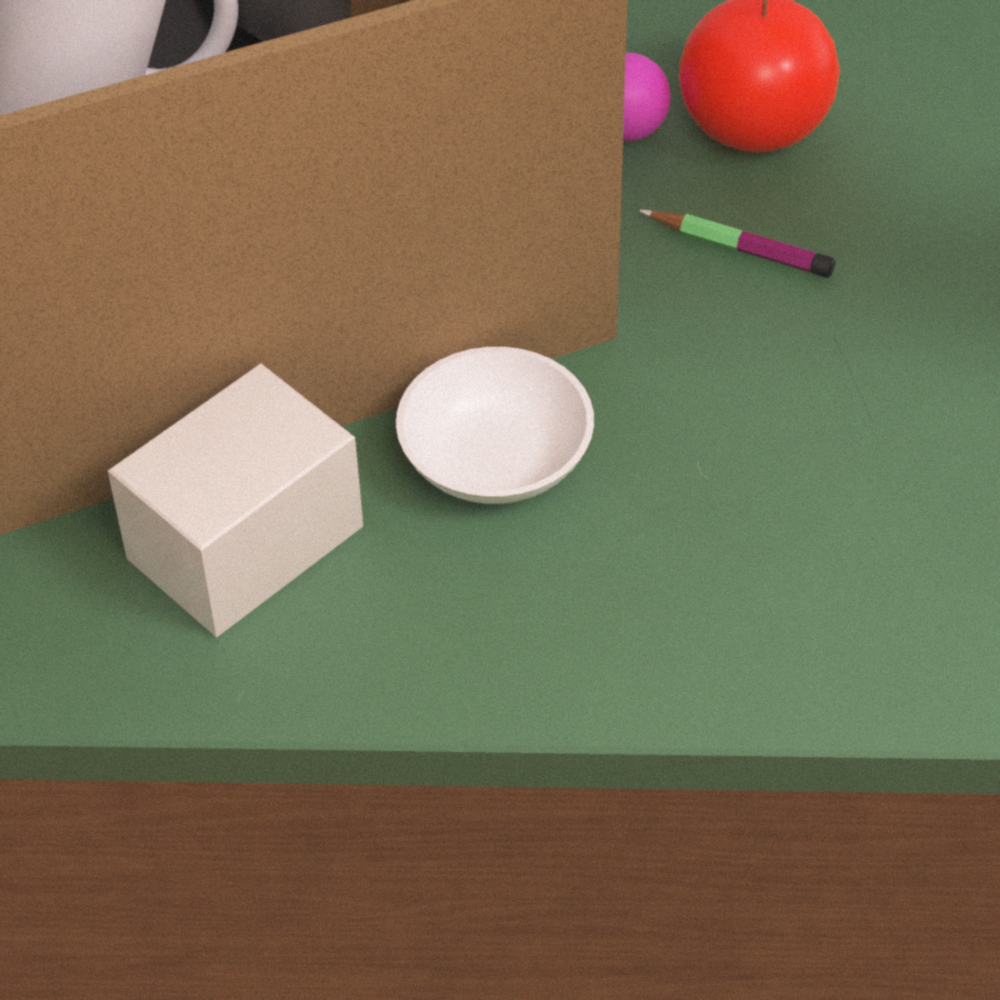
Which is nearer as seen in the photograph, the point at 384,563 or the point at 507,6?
the point at 507,6

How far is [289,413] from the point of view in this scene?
1022mm

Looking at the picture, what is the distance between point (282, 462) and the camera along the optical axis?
1.00 metres

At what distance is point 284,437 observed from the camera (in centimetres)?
101.4

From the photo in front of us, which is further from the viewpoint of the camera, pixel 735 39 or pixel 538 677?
pixel 735 39

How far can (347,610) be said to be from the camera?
103.4cm

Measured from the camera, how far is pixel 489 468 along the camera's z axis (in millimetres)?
1076

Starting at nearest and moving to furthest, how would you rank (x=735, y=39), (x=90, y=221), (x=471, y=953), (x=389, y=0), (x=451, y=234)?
1. (x=90, y=221)
2. (x=451, y=234)
3. (x=735, y=39)
4. (x=389, y=0)
5. (x=471, y=953)

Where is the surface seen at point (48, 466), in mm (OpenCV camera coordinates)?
(-191, -14, 1042)

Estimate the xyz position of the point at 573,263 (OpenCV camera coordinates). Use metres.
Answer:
(0.032, -0.104, 1.079)

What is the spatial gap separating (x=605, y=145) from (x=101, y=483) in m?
0.26

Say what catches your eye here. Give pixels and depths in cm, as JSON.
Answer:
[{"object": "block", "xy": [238, 498], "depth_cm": 99.4}]

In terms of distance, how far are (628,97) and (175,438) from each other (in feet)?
1.00

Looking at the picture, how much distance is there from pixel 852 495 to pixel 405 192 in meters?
0.24

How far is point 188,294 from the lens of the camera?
39.37 inches

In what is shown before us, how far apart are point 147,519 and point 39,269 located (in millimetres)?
114

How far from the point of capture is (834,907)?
6.274 feet

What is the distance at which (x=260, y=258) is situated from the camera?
3.284ft
